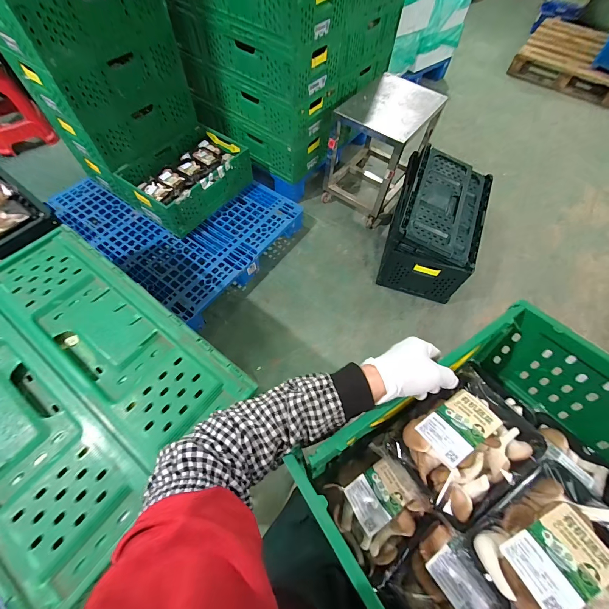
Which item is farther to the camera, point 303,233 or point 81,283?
point 303,233

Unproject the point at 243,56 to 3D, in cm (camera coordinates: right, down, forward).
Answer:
(-27.7, -113.1, 133.0)

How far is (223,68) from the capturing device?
4.776 ft

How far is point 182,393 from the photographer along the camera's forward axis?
49.4 cm

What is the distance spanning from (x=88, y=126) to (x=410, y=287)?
1664 millimetres

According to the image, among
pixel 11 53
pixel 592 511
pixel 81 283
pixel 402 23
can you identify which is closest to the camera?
pixel 592 511

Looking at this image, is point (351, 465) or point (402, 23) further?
point (402, 23)

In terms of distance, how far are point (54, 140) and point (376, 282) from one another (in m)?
2.399

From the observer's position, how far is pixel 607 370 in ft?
1.213

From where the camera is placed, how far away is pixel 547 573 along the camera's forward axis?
255 millimetres

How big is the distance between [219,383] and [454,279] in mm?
1290

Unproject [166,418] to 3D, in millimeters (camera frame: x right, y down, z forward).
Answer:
(-224, 186, 475)

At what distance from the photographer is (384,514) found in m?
0.342

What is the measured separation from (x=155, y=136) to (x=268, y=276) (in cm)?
93.5

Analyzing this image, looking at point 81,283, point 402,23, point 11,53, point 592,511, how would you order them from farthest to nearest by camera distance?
point 402,23 > point 11,53 > point 81,283 > point 592,511

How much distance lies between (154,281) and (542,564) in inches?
60.35

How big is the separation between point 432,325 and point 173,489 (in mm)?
1530

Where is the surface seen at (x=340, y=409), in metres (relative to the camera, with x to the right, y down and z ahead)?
(0.038, 0.112, 0.312)

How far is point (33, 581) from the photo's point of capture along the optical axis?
14.76 inches

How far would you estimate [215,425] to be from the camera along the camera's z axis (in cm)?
31.0

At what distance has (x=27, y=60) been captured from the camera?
42.95 inches

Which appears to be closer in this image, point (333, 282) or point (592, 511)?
point (592, 511)

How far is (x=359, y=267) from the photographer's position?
5.506ft
